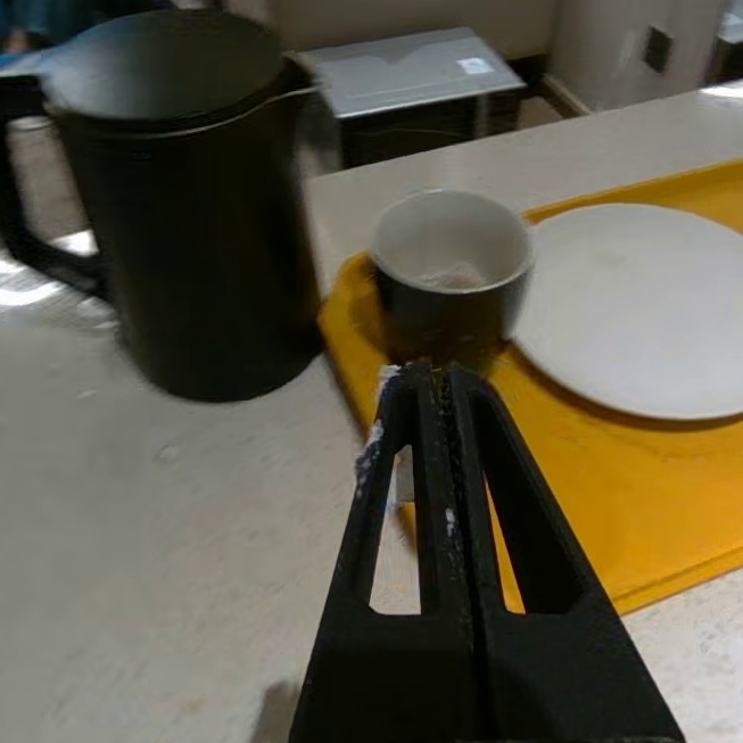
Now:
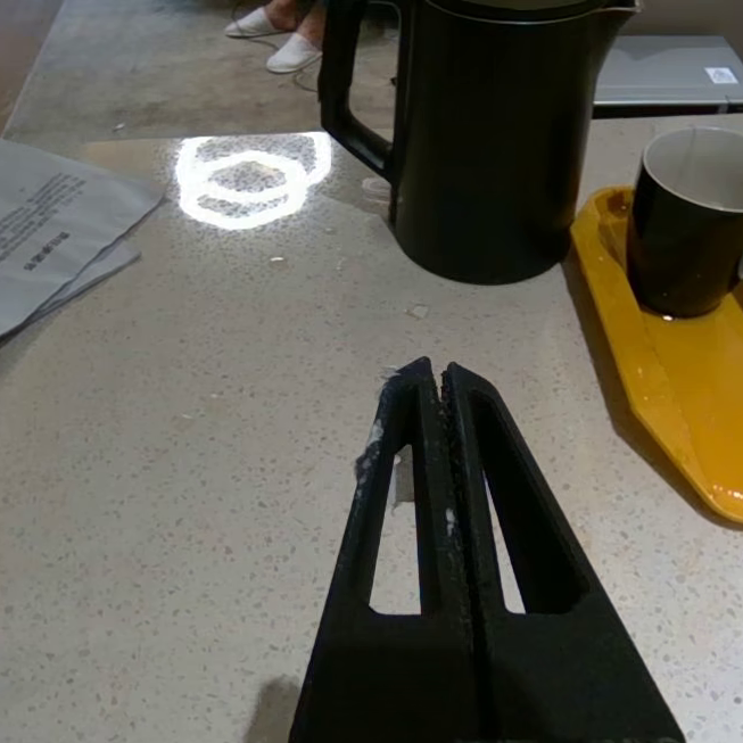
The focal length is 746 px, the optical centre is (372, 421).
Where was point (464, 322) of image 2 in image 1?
[224, 455]
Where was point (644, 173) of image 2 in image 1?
[377, 261]
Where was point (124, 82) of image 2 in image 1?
out of view
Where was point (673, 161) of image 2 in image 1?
[407, 233]
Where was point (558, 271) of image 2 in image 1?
[318, 365]
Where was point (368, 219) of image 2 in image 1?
[98, 345]
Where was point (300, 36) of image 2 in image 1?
hidden
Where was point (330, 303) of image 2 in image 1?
[64, 466]
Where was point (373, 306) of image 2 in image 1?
[117, 458]
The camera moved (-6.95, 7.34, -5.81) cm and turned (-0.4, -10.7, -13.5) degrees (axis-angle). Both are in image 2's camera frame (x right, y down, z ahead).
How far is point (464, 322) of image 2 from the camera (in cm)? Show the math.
In image 1: (224, 455)
Lens distortion: small
Without the rotation = (224, 455) rotated by (0.4, 10.7, 13.5) degrees = (361, 431)
Shift in y = 431 - 322 = 109 px
Pixels from centre = 431 - 421 = 10 px
Depth = (focal length * move down - pixels from centre * move ahead) / shift = (746 * 7.34 - 10 * (-5.81)) / 109 = (5475.64 - (-58.1)) / 109 = 5533.74 / 109 = 50.8 cm
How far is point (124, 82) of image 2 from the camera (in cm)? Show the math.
In image 1: out of view, so can't triangulate
Depth ~ 248.0 cm
